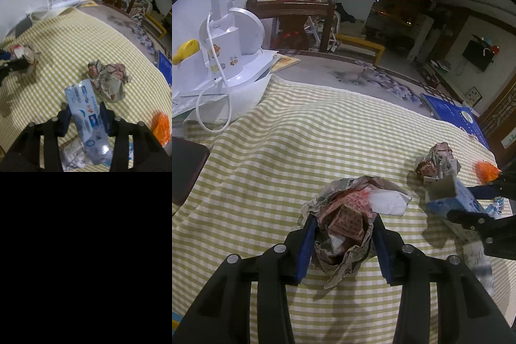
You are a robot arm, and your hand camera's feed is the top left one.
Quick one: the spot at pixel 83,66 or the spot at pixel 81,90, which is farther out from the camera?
spot at pixel 83,66
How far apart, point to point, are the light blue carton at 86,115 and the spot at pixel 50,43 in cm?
20.0
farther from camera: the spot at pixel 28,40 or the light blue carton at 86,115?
spot at pixel 28,40
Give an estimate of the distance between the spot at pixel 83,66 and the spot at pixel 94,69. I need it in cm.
4.9
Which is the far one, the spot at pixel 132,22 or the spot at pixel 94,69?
spot at pixel 132,22
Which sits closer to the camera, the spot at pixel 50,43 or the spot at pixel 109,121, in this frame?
spot at pixel 109,121
